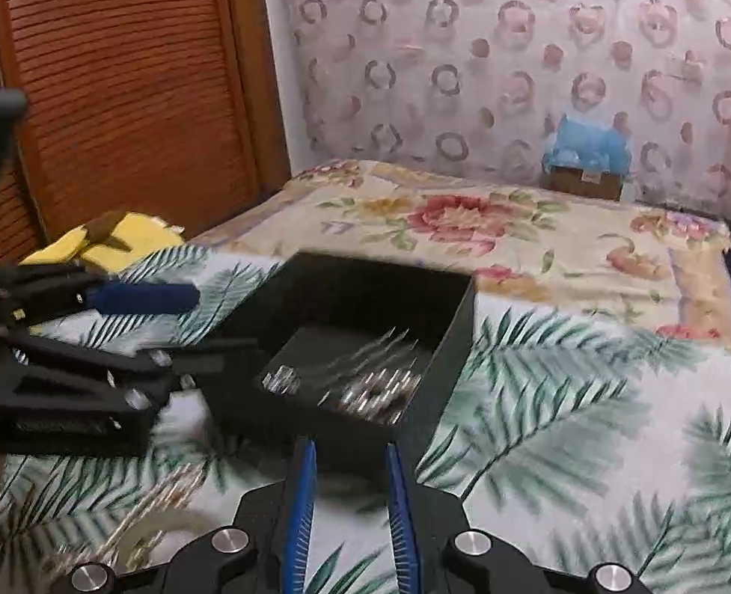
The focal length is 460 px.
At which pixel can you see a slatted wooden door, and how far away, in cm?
(92,23), 77.6 cm

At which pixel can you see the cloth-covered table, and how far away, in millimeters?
(653, 472), 198 millimeters

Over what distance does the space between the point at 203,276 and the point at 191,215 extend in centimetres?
86.7

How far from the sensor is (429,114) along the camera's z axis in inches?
80.05

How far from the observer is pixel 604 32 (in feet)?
4.93

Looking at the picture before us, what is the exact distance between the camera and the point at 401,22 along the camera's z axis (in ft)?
6.02

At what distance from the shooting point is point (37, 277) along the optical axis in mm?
176

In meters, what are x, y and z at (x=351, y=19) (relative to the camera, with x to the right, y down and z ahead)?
(-0.056, -1.328, 1.915)

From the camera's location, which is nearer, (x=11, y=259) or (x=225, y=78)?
(x=11, y=259)

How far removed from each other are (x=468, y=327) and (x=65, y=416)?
8.68 inches

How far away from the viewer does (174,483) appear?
0.751ft

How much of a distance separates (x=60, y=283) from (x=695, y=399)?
360 millimetres

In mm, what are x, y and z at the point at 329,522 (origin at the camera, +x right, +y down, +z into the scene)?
(-17, 109, 204)

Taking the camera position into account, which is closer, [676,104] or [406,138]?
[676,104]

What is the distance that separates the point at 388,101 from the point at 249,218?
1230 mm

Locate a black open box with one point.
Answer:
(451, 360)

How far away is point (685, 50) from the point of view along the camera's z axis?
134.6 cm

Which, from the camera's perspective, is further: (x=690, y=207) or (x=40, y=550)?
(x=690, y=207)

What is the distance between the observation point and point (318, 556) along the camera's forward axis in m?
0.19

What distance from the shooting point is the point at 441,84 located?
192.9cm
